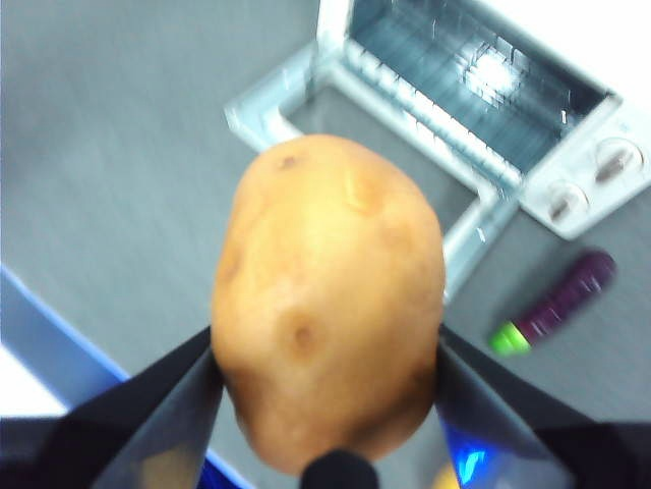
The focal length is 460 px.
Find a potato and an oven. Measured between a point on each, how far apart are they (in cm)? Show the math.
Potato: pixel (328, 300), depth ≈ 8.8 cm
Oven: pixel (478, 113), depth ≈ 55.0 cm
Difference in the image plane ≈ 24.0 cm
Depth difference = 55.0 - 8.8 = 46.2 cm
Total distance = sqrt(difference in the image plane^2 + depth difference^2) = sqrt(24.0^2 + 46.2^2) = 52.1 cm
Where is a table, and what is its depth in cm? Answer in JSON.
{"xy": [113, 153], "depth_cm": 50.3}
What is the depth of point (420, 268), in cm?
9.9
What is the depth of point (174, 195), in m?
0.495
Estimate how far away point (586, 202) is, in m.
0.447
